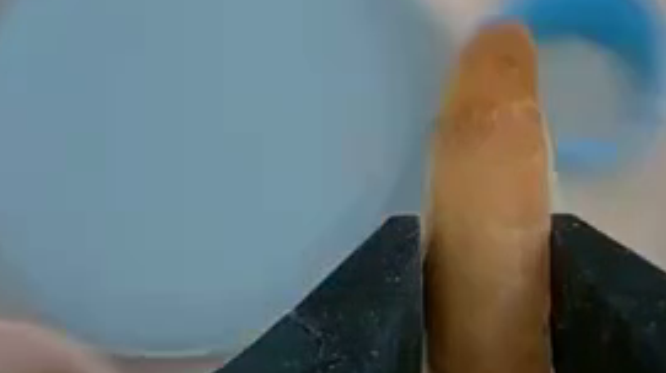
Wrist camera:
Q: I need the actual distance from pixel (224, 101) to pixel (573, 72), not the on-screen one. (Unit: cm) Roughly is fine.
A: 19 cm
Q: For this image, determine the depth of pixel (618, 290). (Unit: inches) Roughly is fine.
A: 3 in
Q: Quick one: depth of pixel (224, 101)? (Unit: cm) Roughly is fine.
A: 44 cm
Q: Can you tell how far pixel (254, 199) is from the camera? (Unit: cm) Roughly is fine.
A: 42 cm
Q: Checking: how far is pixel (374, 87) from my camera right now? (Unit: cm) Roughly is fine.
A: 42 cm
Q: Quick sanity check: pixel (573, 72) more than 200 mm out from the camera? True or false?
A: true
